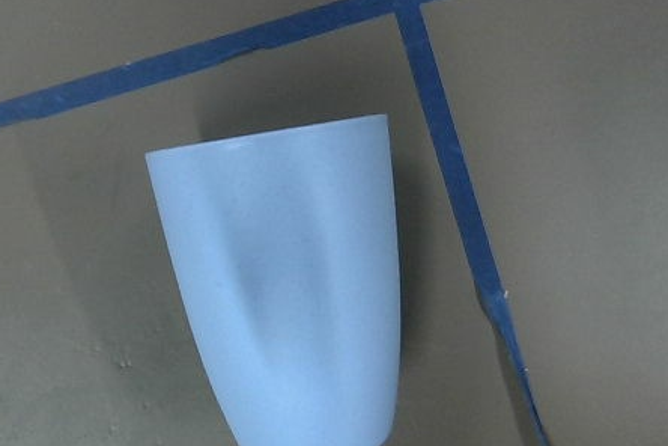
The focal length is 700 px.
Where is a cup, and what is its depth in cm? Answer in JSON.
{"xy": [280, 217], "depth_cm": 19.7}
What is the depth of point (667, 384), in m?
0.281
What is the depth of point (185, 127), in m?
0.267
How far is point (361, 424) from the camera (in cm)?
21.7
